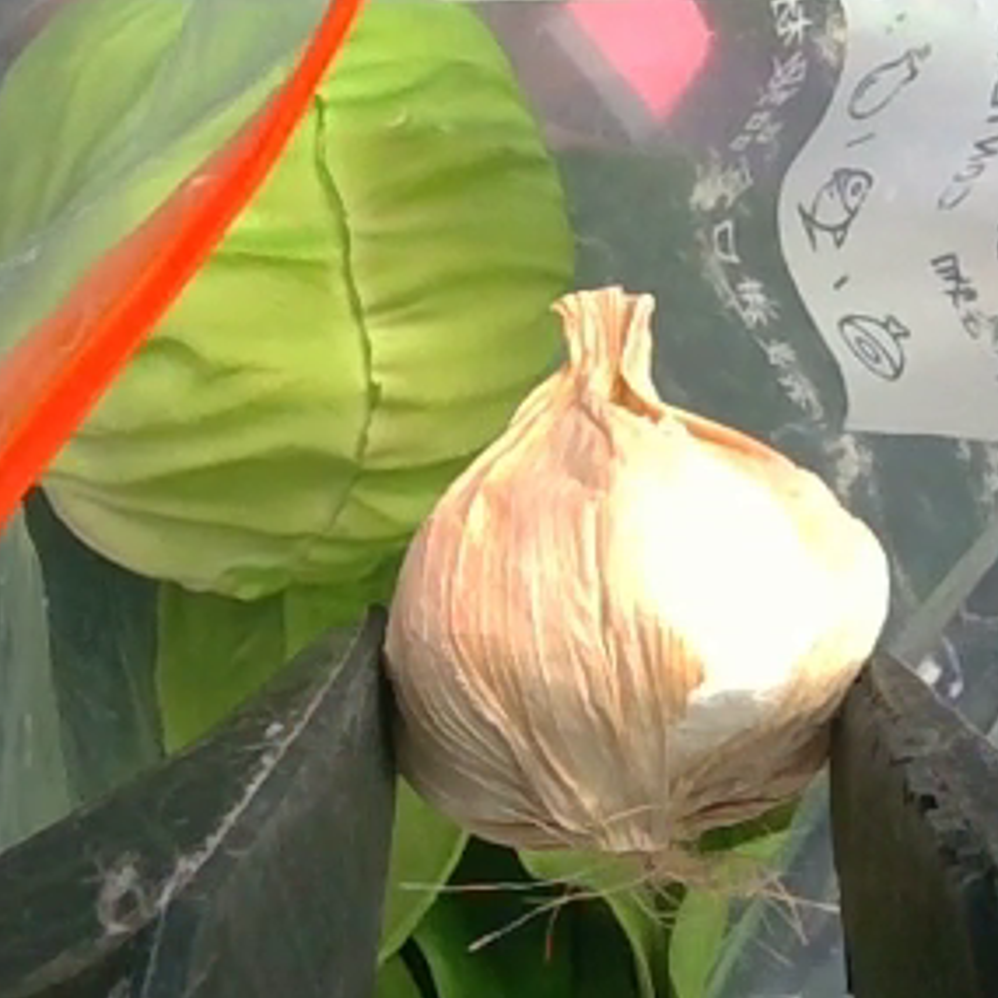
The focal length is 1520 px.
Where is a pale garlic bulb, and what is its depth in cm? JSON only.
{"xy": [642, 572], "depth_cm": 12.4}
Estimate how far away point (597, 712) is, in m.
0.123
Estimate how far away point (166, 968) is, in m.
0.076
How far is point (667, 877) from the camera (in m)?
0.132
